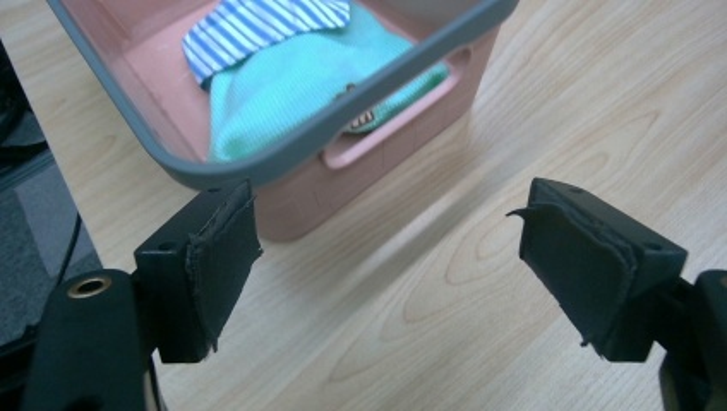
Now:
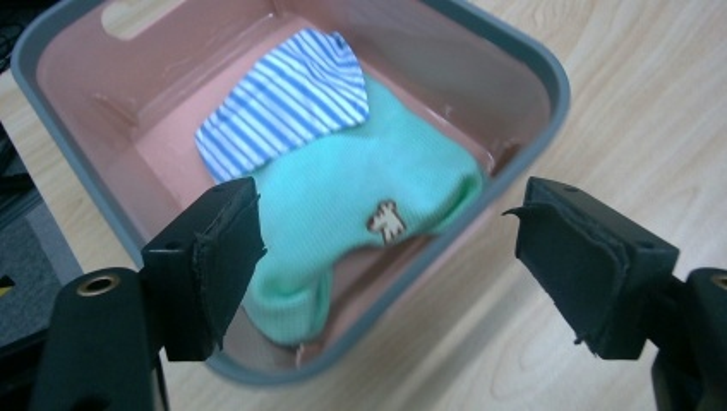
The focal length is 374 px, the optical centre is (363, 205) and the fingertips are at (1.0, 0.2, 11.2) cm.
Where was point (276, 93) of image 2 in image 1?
[264, 1]
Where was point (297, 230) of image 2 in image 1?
[268, 105]
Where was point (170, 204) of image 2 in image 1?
[153, 102]
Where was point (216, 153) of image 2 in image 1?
[201, 53]
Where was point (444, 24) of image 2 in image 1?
out of view
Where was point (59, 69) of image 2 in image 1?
out of view
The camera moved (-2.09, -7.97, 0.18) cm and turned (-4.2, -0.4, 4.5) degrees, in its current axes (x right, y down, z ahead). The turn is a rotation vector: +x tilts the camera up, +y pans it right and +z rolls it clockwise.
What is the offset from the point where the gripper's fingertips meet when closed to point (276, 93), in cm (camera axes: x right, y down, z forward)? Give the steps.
Same point in image 1: (264, 1)
Lens distortion: small
Without the rotation = (264, 1) rotated by (4.2, 0.4, -4.5) degrees = (245, -27)
Disparity in y = -27 - 93 = -120 px
Pixels from centre = -27 - 205 = -232 px
Depth = (focal length × move down - pixels from centre × move ahead) / disparity = (374 × (-7.97) - (-232) × 0.18) / (-120) = (-2980.78 - (-41.76)) / (-120) = -2939.02 / (-120) = 24.5 cm
Right of the camera = (x - centre x) × depth / focal length = (276 - 363) × 24.5 / 374 = -5.7 cm
Down from the camera = (y - centre y) × depth / focal length = (93 - 205) × 24.5 / 374 = -7.3 cm
From the fingertips = (right, down, depth) - fingertips = (-5.7, -7.3, 24.5) - (1.0, 0.2, 11.2) = (-6.7, -7.5, 13.3) cm
If I closed now, would that point be between the fingertips? no
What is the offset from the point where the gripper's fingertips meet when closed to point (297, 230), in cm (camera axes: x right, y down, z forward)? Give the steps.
Same point in image 1: (268, 105)
Lens distortion: small
Without the rotation = (268, 105) rotated by (4.2, 0.4, -4.5) degrees = (260, 83)
Disparity in y = 83 - 230 = -147 px
Pixels from centre = 83 - 205 = -122 px
Depth = (focal length × move down - pixels from centre × move ahead) / disparity = (374 × (-7.97) - (-122) × 0.18) / (-147) = (-2980.78 - (-21.96)) / (-147) = -2958.82 / (-147) = 20.1 cm
Right of the camera = (x - centre x) × depth / focal length = (297 - 363) × 20.1 / 374 = -3.5 cm
Down from the camera = (y - centre y) × depth / focal length = (230 - 205) × 20.1 / 374 = 1.3 cm
From the fingertips = (right, down, depth) - fingertips = (-3.5, 1.3, 20.1) - (1.0, 0.2, 11.2) = (-4.5, 1.1, 8.9) cm
If I closed now, would that point be between the fingertips? no
